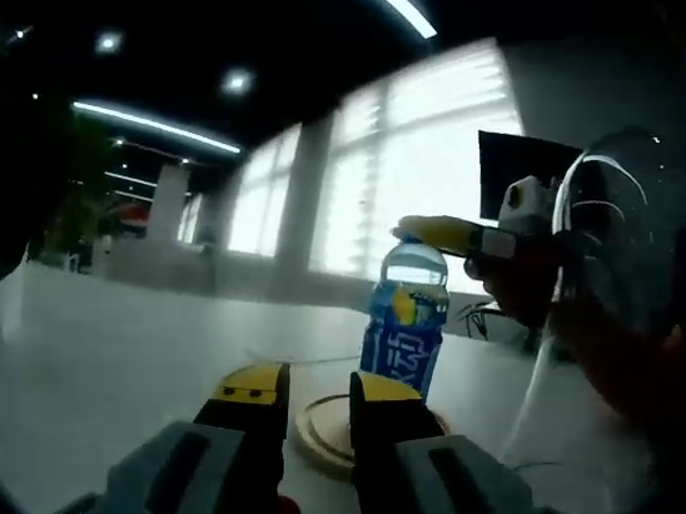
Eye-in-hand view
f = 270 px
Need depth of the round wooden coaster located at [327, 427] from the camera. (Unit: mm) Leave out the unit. 219
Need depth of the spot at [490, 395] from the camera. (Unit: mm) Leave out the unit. 348
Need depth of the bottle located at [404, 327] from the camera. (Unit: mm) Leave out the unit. 201
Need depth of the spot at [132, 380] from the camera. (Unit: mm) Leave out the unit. 210
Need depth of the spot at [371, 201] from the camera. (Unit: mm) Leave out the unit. 2035
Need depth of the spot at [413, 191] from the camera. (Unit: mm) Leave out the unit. 1766
